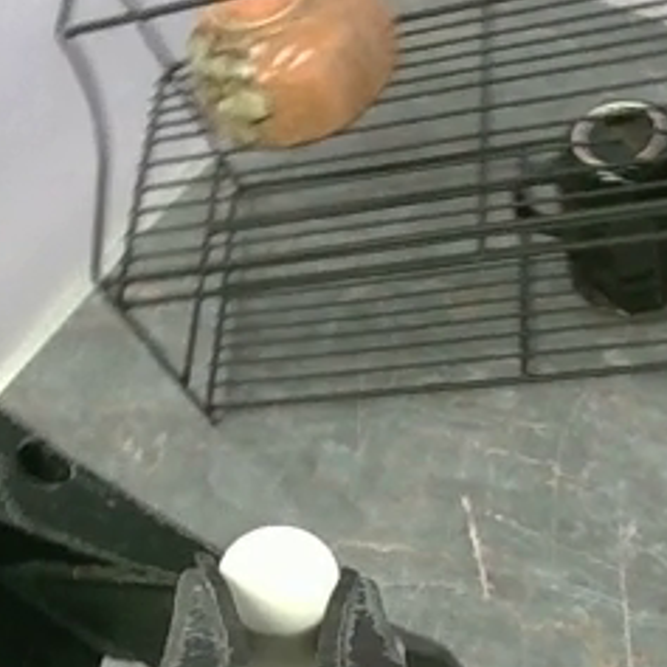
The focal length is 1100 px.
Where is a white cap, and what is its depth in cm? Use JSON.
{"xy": [280, 572], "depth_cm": 13.8}
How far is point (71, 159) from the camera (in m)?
0.861
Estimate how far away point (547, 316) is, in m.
0.706
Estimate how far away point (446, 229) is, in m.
0.746
